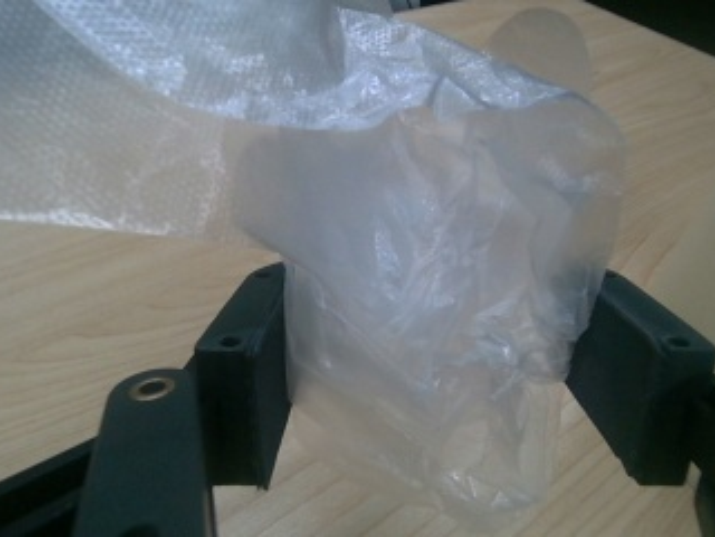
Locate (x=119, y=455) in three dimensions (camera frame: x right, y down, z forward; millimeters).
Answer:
(-27, 21, 56)

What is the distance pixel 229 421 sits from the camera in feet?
0.247

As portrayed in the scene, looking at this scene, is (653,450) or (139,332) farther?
(139,332)

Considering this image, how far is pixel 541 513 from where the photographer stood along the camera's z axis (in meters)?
0.167

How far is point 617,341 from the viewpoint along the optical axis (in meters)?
0.080

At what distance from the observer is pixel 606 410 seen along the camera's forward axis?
3.27 inches

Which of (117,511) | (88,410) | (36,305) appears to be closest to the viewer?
(117,511)

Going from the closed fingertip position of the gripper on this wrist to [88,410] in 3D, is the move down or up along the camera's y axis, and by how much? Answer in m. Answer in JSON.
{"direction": "down", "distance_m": 0.047}

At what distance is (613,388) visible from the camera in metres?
0.081

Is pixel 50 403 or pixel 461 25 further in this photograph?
pixel 461 25

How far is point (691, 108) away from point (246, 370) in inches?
17.53

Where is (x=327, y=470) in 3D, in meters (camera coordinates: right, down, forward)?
(-0.011, 0.073, 0.174)

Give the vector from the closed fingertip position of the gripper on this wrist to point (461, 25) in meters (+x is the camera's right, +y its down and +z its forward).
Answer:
(0.083, -0.235, 0.337)

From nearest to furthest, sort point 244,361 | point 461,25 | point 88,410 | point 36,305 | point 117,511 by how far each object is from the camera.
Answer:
point 117,511
point 244,361
point 88,410
point 36,305
point 461,25

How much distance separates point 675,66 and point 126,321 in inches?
19.76

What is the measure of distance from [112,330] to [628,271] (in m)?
0.252

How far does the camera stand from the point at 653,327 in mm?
75

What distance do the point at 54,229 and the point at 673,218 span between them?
34.3 centimetres

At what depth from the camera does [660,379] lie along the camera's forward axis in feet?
0.231

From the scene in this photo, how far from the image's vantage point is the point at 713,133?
1.173 ft

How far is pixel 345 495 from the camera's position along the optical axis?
0.169 meters

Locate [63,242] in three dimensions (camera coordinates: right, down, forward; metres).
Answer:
(-0.143, -0.013, 0.240)

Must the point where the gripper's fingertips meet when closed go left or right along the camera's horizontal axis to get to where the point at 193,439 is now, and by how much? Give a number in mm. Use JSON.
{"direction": "left", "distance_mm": 34}

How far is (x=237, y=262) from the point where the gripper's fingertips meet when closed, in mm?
145

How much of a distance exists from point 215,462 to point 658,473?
0.233 ft

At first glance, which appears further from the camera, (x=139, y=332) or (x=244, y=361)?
(x=139, y=332)

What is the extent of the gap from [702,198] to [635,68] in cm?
18.3
